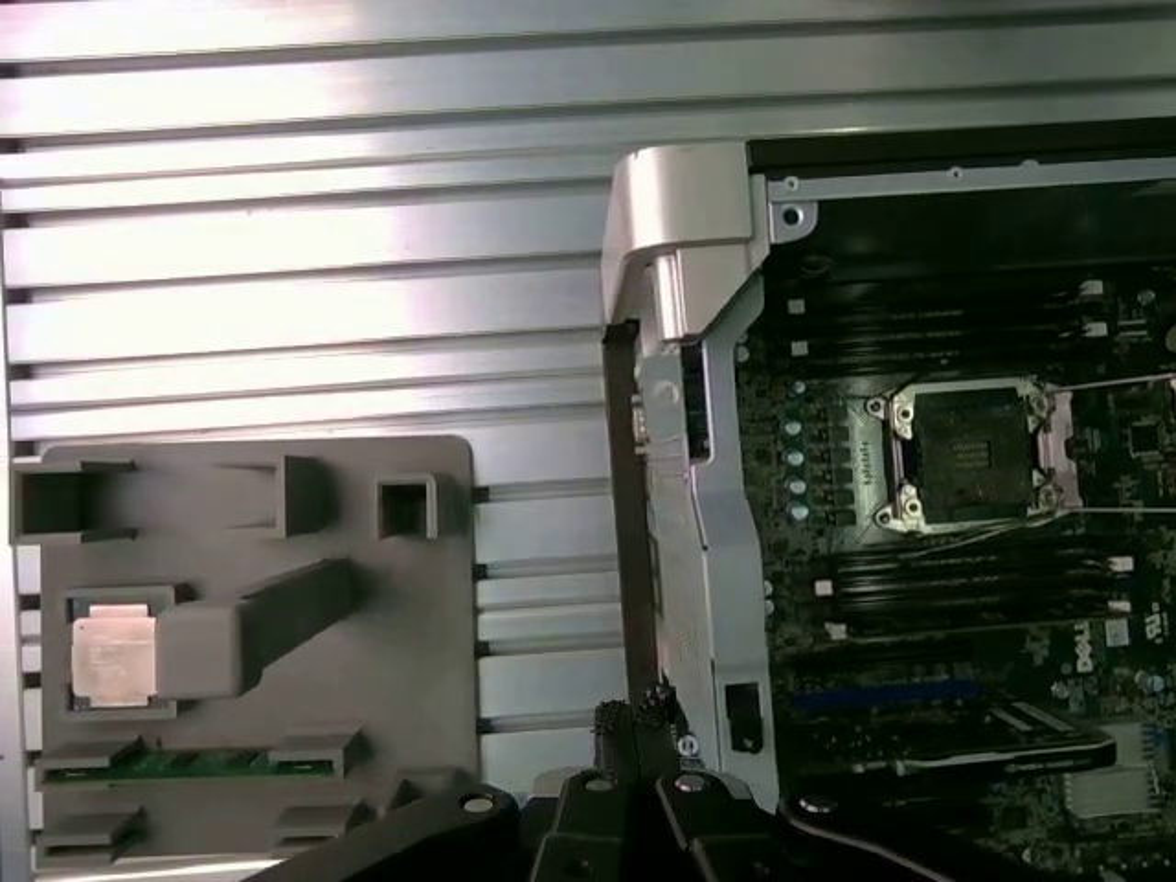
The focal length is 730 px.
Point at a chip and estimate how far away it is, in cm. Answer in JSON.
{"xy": [974, 441], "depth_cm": 36.3}
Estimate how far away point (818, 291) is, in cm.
36.3
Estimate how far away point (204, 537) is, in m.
0.369
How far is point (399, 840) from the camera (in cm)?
9.4
